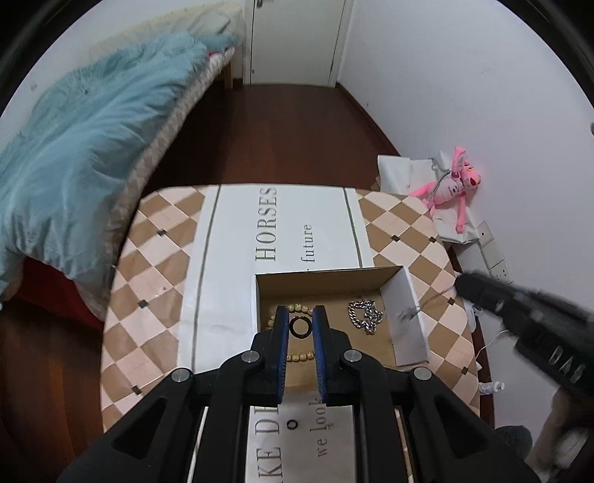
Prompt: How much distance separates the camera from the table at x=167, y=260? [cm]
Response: approximately 29.6cm

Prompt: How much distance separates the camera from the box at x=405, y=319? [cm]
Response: approximately 24.5cm

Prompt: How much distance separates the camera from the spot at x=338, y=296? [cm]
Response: approximately 29.7cm

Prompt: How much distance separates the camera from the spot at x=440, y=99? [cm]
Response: approximately 71.8cm

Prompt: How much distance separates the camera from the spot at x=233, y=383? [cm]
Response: approximately 6.5cm

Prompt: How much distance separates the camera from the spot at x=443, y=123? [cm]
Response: approximately 75.9cm

